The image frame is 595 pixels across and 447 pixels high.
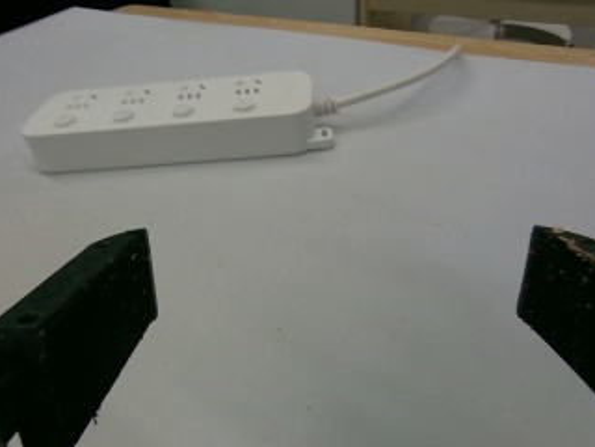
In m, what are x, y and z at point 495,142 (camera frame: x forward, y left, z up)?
(0.272, -0.134, 0.055)

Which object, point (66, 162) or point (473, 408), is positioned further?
point (66, 162)

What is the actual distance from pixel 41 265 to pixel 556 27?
213.6cm

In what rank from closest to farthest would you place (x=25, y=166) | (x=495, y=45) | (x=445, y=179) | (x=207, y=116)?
1. (x=445, y=179)
2. (x=207, y=116)
3. (x=25, y=166)
4. (x=495, y=45)

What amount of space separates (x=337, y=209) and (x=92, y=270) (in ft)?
0.561

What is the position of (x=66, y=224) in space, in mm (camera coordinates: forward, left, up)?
(243, 140, -1)

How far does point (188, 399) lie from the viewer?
15.7 centimetres

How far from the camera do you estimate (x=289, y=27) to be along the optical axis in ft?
1.688

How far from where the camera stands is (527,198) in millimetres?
227

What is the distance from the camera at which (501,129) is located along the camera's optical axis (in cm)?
28.3

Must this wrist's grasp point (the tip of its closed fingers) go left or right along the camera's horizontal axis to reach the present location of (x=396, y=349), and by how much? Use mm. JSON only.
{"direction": "right", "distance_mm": 32}

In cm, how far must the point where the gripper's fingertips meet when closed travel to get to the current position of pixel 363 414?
7.5

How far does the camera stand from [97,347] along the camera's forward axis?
2.87 inches

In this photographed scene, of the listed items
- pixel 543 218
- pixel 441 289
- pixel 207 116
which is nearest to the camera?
pixel 441 289

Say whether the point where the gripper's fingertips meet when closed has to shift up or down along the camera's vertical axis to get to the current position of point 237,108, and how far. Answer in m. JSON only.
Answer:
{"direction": "up", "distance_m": 0.082}

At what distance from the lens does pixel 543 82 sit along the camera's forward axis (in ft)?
1.081

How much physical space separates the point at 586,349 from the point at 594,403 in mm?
93

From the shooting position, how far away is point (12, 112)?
37.3cm

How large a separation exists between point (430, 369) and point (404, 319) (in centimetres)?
2.4

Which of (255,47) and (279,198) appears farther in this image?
(255,47)

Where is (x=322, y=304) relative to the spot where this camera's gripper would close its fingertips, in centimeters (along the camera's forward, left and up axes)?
(7.3, -0.2, -3.1)

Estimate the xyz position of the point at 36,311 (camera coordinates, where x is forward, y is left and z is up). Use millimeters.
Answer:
(63, 41, -14)

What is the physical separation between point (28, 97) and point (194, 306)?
341mm

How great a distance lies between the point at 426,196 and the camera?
0.772 feet

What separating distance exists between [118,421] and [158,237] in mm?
101

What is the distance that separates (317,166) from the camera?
0.267 metres

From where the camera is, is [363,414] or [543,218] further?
[543,218]
